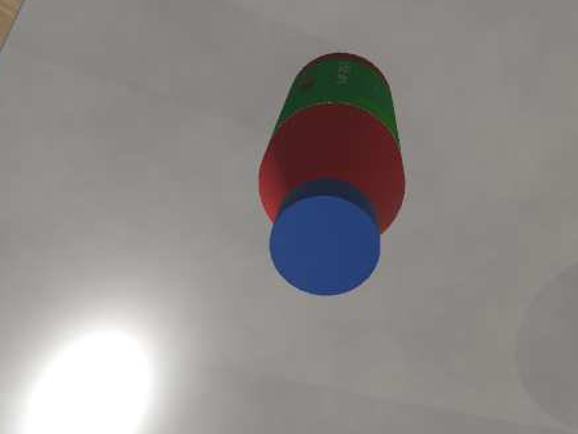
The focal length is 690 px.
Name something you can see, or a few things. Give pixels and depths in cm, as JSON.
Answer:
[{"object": "bottle", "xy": [332, 175], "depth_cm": 19.8}]

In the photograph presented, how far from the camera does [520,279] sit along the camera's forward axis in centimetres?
35.0

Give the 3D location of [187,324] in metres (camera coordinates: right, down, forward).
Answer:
(-0.055, 0.058, 0.380)

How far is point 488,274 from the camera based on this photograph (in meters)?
0.35

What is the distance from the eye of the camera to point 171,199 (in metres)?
0.35

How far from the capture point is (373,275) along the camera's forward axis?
357 millimetres

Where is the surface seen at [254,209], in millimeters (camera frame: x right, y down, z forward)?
(-17, -4, 348)

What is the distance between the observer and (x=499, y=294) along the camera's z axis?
355 mm

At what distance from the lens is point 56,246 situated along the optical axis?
1.206ft

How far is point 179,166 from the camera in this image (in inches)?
13.49

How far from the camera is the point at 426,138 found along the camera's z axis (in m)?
0.33
